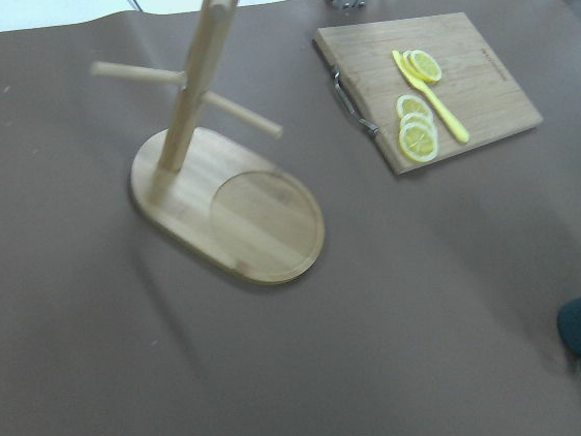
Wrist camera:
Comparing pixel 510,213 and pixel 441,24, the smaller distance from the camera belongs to pixel 510,213.
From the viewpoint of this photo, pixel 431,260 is 58.1 cm away.
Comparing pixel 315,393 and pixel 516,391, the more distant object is pixel 516,391.
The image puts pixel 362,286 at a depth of 52.8 cm.
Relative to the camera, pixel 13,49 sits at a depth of 50.6 cm.
